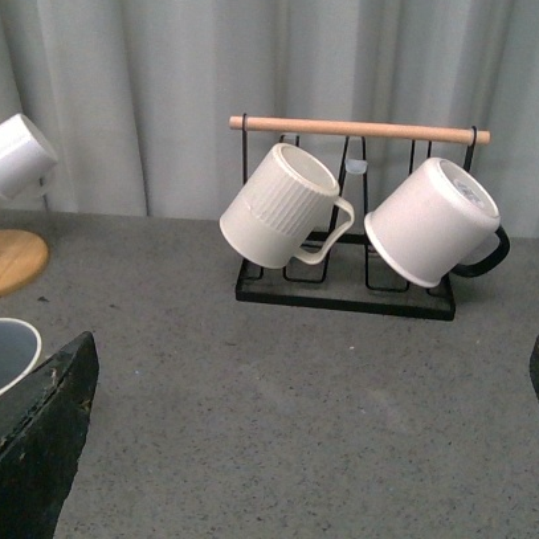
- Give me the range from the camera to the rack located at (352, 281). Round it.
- 58 centimetres.
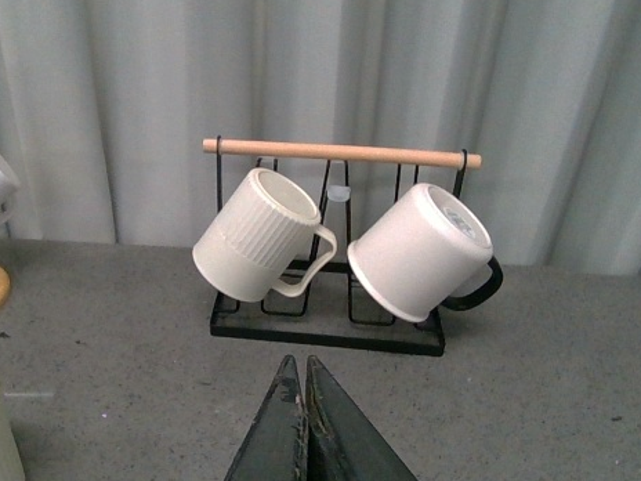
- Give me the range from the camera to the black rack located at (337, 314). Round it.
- 57 centimetres.
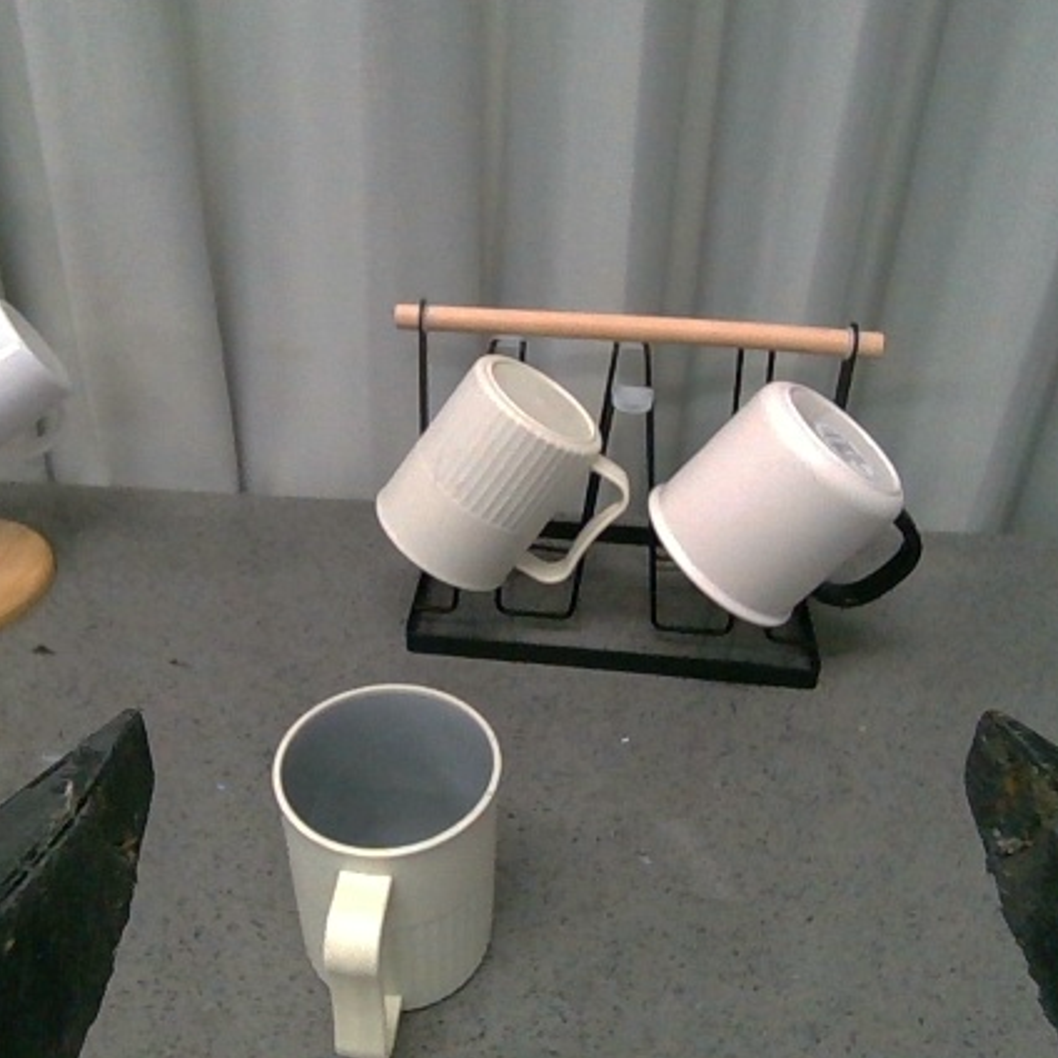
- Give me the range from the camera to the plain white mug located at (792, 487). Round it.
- 45 centimetres.
